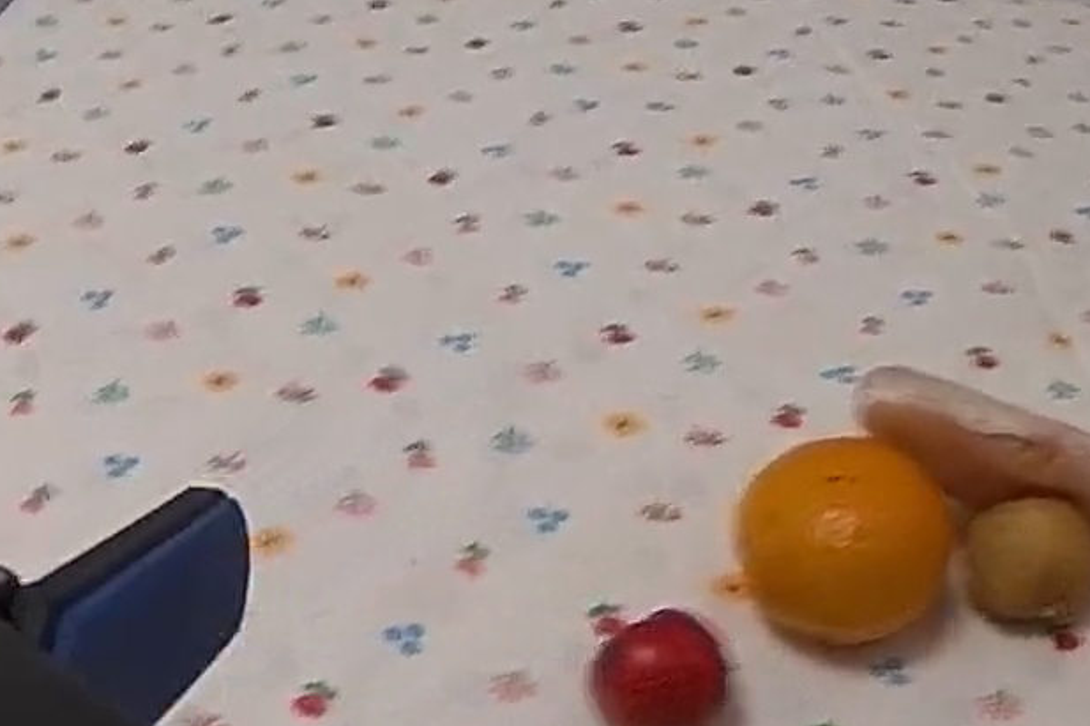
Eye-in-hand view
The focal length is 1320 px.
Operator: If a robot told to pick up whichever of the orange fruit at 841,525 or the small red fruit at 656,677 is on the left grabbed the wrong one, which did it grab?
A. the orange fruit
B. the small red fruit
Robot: A
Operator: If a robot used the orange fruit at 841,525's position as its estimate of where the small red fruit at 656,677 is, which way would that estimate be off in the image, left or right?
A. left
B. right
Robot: B
